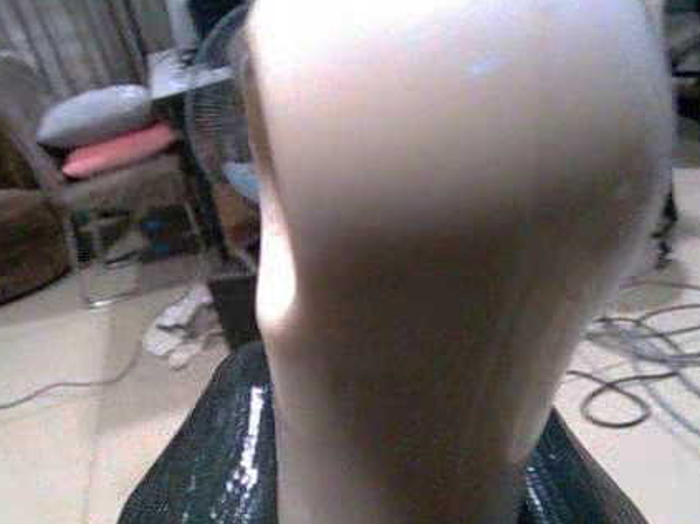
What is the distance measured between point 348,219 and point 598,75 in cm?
2.5

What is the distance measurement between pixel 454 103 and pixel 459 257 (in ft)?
0.04

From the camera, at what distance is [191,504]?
5.9 centimetres

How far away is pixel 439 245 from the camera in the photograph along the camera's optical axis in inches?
2.28

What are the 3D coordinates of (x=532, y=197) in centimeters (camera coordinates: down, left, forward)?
(-0.6, -1.6, 6.0)

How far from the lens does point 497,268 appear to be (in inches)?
2.43

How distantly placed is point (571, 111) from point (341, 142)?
0.02 m

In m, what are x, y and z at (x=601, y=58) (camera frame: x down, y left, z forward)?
(-0.018, -0.022, 0.061)

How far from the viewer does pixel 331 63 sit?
5.8 centimetres

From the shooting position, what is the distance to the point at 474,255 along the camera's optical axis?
0.06 metres

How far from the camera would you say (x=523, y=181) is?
2.34 inches

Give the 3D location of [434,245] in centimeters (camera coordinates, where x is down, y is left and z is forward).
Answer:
(-0.1, -0.7, 5.8)

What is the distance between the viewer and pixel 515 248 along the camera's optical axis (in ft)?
0.20

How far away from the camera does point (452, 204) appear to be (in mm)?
58

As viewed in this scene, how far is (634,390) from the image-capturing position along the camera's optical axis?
1.32 metres
